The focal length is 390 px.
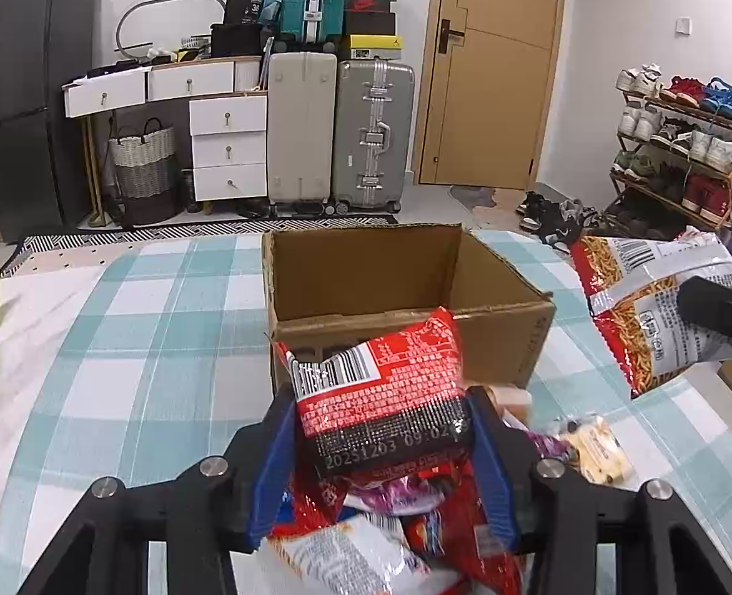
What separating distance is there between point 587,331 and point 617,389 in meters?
0.11

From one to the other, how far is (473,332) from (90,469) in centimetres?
35.2

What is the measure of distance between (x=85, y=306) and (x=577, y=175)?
122.71 inches

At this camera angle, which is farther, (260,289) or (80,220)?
(80,220)

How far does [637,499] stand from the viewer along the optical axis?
0.06 m

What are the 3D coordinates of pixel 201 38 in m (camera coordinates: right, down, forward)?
(-0.934, -1.429, 1.642)

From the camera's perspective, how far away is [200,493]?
0.216 ft

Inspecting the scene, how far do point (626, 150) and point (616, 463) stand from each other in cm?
216.5

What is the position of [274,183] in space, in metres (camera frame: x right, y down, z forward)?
(-0.469, -0.578, 1.867)

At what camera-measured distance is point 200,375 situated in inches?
14.71

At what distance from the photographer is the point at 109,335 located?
0.40m

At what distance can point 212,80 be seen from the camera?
4.995 feet

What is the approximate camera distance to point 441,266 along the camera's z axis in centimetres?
43.4

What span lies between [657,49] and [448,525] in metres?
2.77

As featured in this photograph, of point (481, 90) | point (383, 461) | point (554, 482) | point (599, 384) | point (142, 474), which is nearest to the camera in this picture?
point (554, 482)

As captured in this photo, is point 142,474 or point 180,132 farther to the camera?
point 180,132

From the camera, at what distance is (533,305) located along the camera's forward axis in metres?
0.29

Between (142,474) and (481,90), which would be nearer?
(142,474)

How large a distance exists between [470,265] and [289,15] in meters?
1.76

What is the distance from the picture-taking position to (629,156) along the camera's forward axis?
1691 mm

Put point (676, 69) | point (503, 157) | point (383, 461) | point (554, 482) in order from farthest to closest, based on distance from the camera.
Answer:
point (503, 157) → point (676, 69) → point (383, 461) → point (554, 482)

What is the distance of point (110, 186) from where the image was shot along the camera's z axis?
1.85m

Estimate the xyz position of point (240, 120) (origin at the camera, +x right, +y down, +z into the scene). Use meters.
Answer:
(-0.614, -0.850, 1.660)
